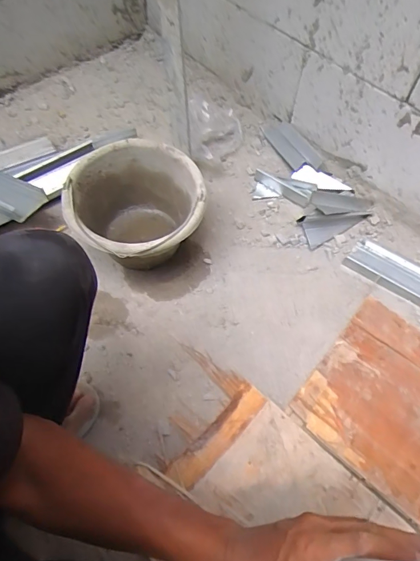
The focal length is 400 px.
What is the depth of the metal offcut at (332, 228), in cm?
89.8
